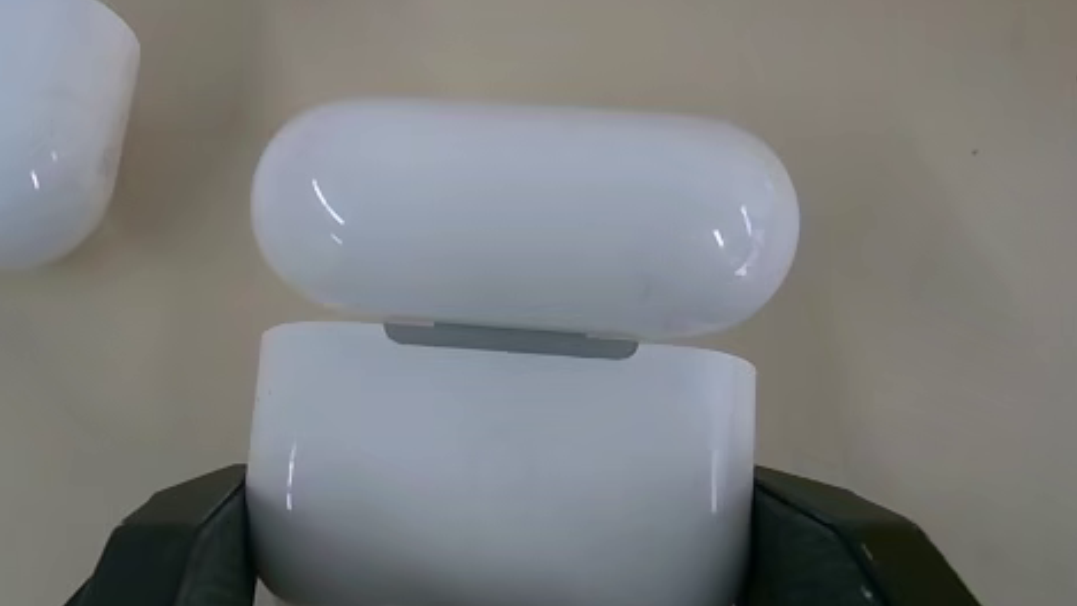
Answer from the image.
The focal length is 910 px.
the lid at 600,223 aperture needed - 0.019 metres.
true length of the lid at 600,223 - 0.047 metres.
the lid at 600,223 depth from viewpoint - 0.076 metres.
